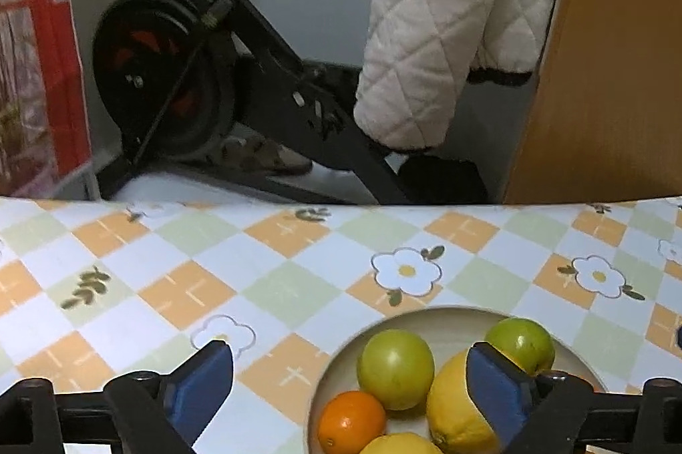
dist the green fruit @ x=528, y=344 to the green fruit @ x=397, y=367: 9 centimetres
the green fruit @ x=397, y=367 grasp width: 4 centimetres
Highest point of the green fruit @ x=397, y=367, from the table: 5 centimetres
